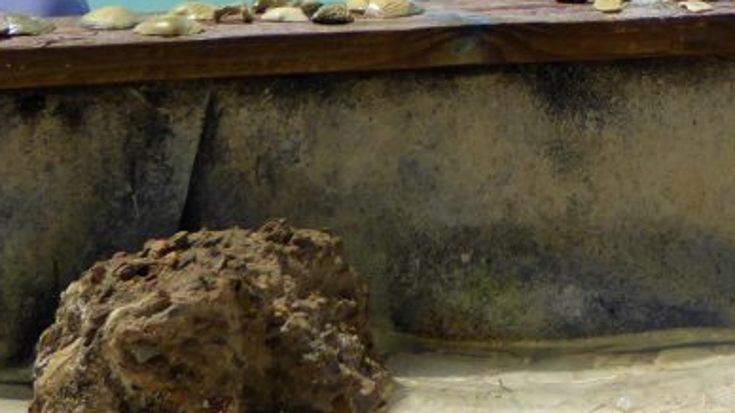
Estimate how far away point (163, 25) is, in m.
5.160
